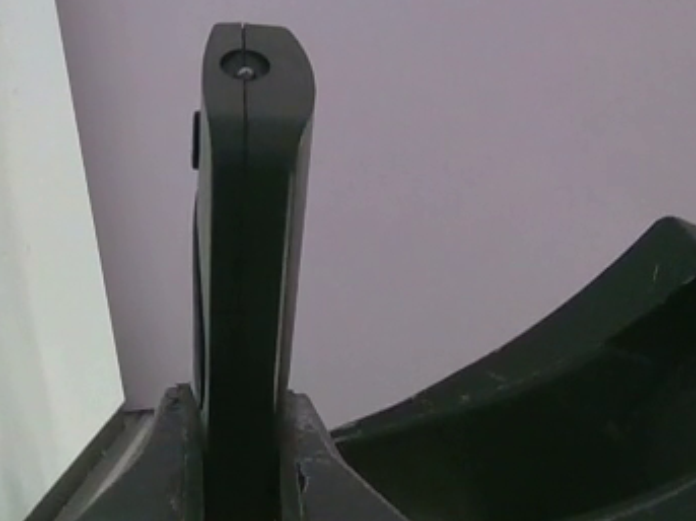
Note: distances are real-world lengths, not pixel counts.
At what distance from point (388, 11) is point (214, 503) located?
0.712m

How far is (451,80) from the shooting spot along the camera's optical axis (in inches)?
30.35

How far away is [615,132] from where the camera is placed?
0.772 metres

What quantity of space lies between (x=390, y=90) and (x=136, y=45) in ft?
0.825

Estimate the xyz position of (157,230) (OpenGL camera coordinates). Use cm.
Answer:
(-19.5, 3.1, -79.6)

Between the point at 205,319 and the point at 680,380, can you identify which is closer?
the point at 205,319

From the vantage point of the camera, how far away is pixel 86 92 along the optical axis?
0.772 meters

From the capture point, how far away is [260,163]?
88mm

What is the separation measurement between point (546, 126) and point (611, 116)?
5.8 centimetres

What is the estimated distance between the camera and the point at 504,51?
30.13 inches

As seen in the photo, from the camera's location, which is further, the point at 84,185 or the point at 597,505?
the point at 84,185

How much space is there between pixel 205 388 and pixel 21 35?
0.592 metres

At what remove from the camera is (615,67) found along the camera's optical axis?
0.764 metres

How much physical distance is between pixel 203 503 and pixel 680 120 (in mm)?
759

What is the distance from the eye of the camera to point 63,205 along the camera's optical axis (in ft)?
2.140

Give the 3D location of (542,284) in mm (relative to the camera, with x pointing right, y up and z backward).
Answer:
(187, -25, -798)

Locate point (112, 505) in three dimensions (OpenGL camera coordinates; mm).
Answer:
(-27, -28, -87)

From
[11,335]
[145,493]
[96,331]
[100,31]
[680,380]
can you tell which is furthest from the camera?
[100,31]

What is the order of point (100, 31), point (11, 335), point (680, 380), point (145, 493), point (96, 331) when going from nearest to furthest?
point (145, 493)
point (680, 380)
point (11, 335)
point (96, 331)
point (100, 31)

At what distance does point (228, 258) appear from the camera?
0.091 metres

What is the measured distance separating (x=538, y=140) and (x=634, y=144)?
0.086 m

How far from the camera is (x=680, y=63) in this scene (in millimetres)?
761

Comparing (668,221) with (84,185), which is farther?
(84,185)
